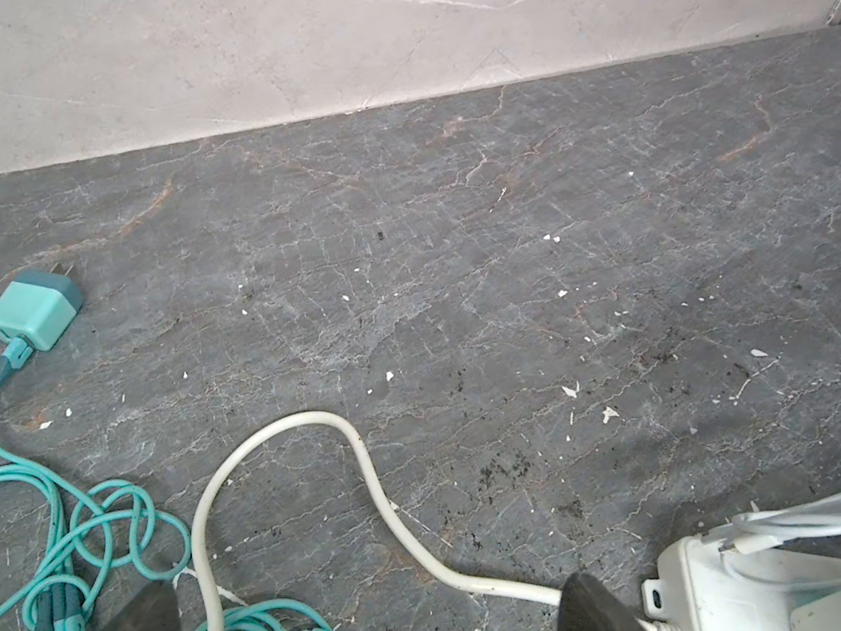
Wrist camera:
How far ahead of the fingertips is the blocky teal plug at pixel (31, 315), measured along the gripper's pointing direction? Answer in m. 0.245 metres
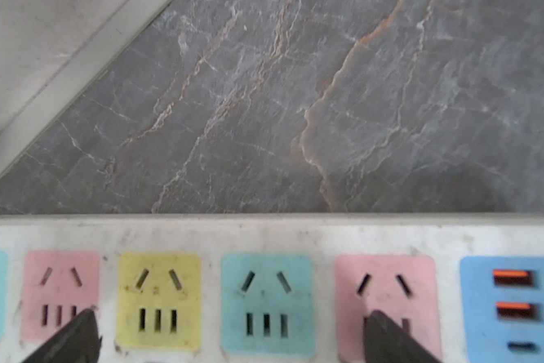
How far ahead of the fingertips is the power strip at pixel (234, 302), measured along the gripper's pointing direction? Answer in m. 0.010 metres
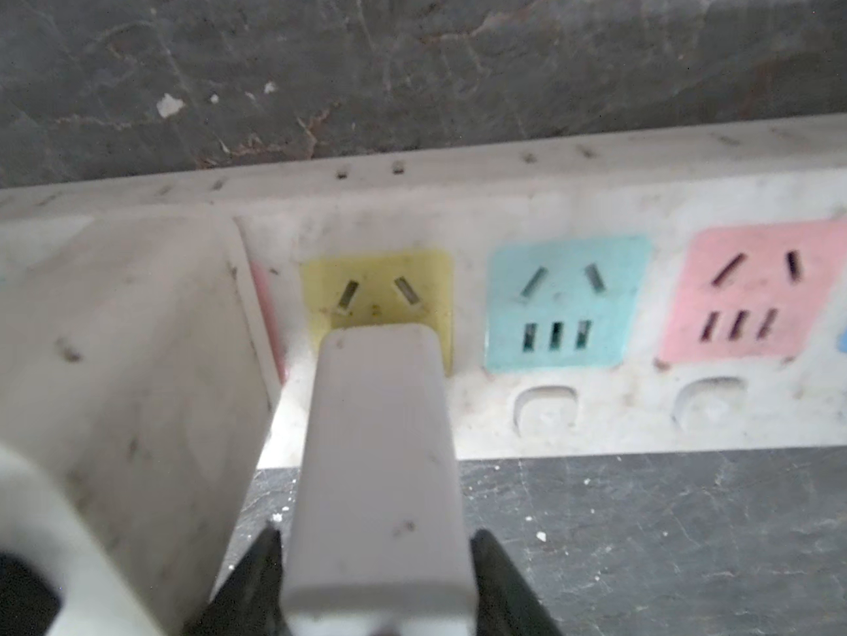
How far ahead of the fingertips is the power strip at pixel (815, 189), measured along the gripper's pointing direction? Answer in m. 0.024 metres
